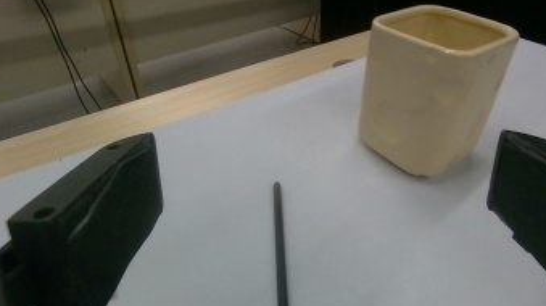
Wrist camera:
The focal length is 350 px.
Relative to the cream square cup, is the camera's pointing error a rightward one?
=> no
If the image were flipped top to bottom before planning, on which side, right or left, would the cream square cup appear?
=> right
